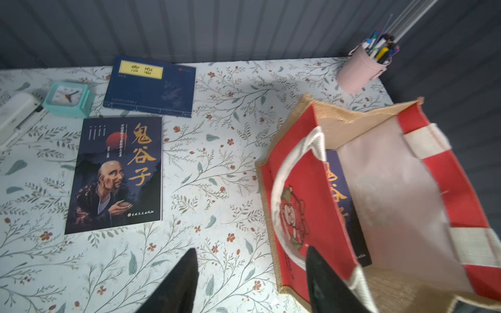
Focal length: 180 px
[request] The navy book seen at <152, 86> and the canvas bag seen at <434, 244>, which one is more close to the robot fingers?
[reply] canvas bag
